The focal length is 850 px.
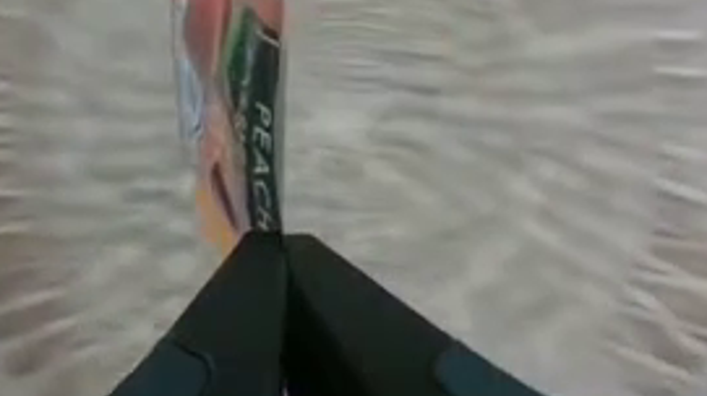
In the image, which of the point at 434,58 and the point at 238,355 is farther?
the point at 434,58

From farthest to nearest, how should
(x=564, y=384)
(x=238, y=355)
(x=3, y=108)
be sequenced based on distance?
(x=564, y=384) > (x=3, y=108) > (x=238, y=355)

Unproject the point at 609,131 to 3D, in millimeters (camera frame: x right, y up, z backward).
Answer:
(94, 26, -340)

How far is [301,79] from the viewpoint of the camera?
328 mm

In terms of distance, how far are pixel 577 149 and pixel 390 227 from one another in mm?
76

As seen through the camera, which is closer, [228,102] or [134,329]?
[228,102]

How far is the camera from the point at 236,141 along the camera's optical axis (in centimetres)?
11.5

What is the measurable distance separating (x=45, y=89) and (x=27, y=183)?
0.125 feet

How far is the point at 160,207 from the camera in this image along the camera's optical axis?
32.5 centimetres

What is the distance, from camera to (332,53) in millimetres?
328

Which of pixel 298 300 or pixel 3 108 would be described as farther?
pixel 3 108

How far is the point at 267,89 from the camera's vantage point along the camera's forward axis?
106 millimetres

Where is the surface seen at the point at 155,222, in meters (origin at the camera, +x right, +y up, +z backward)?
(-0.078, -0.010, -0.325)

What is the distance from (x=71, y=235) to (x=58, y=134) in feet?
0.133

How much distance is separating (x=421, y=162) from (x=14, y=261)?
0.163 meters

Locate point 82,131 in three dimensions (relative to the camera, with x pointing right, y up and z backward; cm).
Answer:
(-10.7, 2.6, -32.1)

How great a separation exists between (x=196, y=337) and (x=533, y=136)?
0.904 ft

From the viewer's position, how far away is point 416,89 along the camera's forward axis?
1.089 feet

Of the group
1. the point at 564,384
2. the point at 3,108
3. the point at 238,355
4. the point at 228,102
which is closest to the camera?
the point at 238,355

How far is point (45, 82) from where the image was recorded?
319mm

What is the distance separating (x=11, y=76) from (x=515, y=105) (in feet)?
0.643

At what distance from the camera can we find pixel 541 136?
1.108ft

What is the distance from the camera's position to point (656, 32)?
0.339 metres
